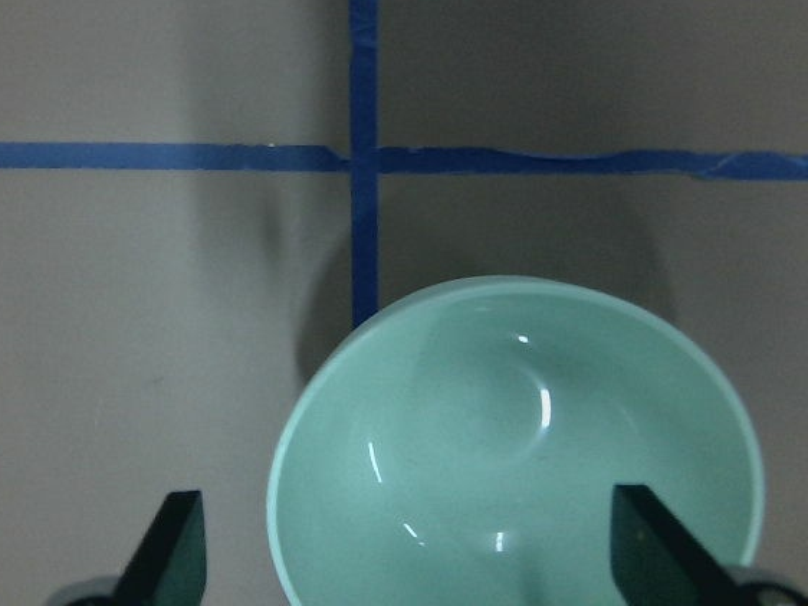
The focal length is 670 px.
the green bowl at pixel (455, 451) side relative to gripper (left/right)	right
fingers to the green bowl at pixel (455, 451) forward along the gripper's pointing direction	3.7 inches
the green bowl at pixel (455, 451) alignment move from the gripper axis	1.0 inches right, 1.0 inches down
